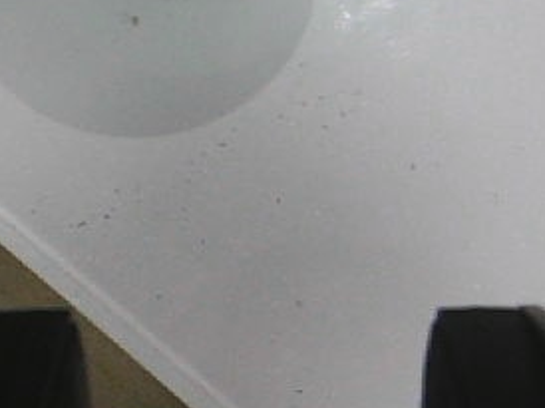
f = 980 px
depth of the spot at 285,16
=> 14.5 inches
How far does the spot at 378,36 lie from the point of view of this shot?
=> 14.5 inches
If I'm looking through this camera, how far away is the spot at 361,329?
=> 13.5 inches
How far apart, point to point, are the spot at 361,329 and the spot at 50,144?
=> 5.0 inches
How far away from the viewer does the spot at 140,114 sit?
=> 14.0 inches
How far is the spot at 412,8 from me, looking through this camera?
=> 14.6 inches
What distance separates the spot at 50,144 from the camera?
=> 13.9 inches
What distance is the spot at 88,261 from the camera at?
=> 13.5 inches
